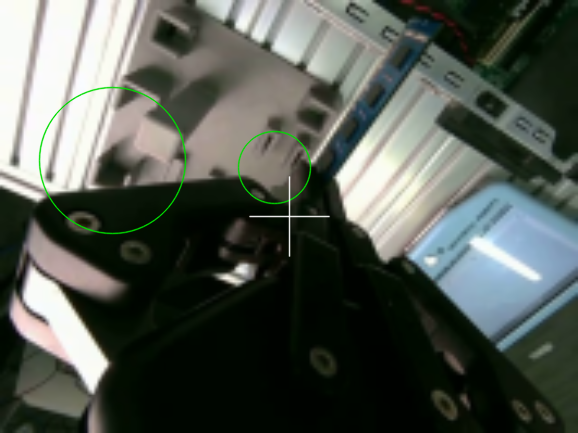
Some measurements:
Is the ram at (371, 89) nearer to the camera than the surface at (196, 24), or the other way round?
The ram at (371, 89).
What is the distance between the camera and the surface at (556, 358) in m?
1.903 m.
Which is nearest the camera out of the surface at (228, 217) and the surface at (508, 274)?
The surface at (228, 217).
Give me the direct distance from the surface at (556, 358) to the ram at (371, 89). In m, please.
2.399 m.
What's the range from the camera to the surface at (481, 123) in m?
0.228 m.
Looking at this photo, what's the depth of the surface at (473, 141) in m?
0.250 m.
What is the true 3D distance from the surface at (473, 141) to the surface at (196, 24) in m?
0.255 m.
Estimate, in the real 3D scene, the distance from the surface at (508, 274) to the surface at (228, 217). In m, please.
0.471 m.
